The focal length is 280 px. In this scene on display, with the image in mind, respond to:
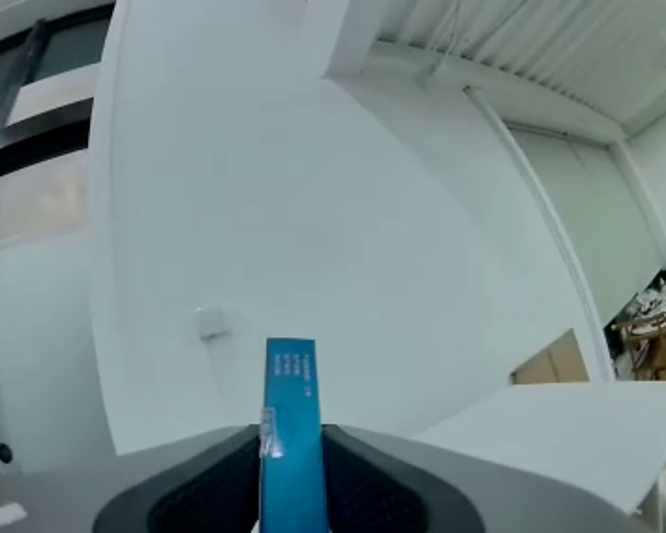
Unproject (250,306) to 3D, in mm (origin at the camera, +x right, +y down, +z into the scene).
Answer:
(-261, 127, 863)

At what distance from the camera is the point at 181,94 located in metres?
1.102

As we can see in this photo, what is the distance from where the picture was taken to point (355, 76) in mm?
1515

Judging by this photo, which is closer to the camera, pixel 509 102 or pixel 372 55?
pixel 372 55

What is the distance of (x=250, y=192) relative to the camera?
1.016 m

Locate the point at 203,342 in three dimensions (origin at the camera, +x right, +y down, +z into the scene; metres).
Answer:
(-0.388, 0.228, 0.774)

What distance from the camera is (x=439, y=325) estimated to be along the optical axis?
3.520 feet

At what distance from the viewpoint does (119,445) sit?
568mm

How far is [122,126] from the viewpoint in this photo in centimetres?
95.1

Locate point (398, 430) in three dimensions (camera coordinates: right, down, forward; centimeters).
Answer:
(23.5, 54.9, 86.9)

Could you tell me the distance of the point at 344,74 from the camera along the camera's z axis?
1.459 metres

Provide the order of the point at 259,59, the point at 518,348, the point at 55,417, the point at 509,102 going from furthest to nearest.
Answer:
the point at 509,102 → the point at 259,59 → the point at 518,348 → the point at 55,417

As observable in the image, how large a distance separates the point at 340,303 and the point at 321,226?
11.76 inches

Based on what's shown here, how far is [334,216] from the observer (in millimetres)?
1092

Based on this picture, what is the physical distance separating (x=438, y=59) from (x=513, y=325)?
1.757m

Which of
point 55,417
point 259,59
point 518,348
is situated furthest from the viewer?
point 259,59

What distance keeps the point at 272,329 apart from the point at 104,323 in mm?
533

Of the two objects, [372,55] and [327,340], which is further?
[372,55]

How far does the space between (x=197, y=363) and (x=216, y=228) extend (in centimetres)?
46.0

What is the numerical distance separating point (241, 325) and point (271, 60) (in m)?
1.435

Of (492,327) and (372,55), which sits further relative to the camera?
(372,55)

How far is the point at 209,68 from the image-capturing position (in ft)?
4.001

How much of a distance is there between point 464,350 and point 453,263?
0.366 metres
